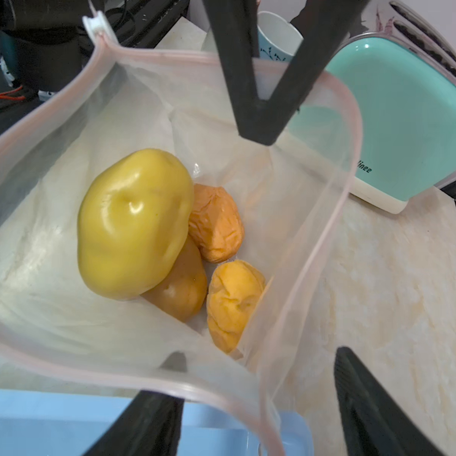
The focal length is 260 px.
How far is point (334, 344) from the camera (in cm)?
31.0
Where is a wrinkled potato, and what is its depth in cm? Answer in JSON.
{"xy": [215, 224], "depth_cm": 24.6}
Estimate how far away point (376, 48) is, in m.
0.28
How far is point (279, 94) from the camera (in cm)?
9.0
